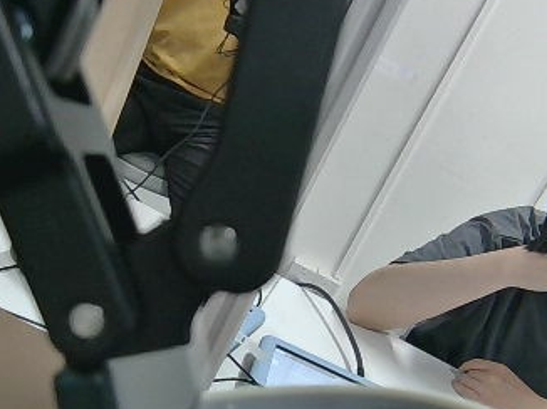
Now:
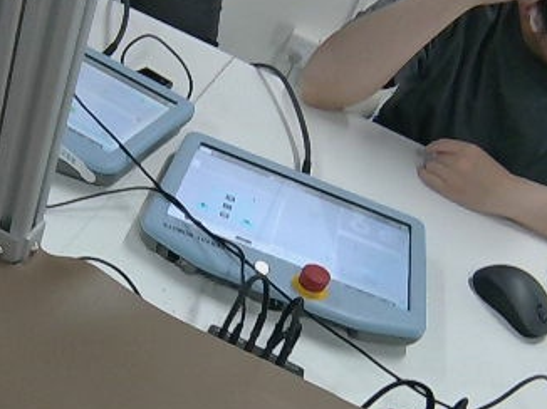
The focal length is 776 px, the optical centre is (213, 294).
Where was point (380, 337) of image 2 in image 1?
out of view
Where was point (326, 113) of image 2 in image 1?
[369, 331]
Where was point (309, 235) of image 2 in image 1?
out of view
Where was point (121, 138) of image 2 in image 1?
hidden
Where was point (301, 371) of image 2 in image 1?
out of view
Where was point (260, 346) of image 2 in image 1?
out of view
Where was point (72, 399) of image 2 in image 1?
out of view
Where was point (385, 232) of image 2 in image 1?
out of view
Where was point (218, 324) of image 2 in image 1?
out of view
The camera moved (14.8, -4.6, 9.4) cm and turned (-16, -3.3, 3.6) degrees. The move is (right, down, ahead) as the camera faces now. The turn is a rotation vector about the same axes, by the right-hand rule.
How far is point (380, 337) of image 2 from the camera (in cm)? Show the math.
In image 1: out of view, so can't triangulate
Depth ≈ 77.0 cm
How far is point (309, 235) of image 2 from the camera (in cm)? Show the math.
In image 1: out of view, so can't triangulate
Depth ≈ 82.0 cm
